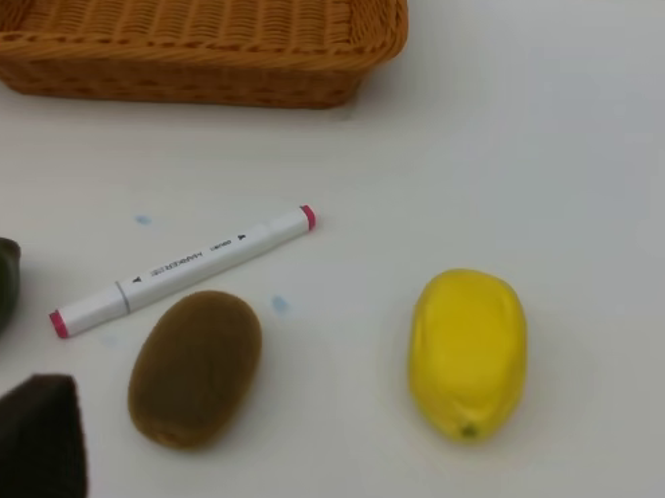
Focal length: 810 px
Would the lemon at (469, 338) go between two walls 0.03 m apart? (Y/N) N
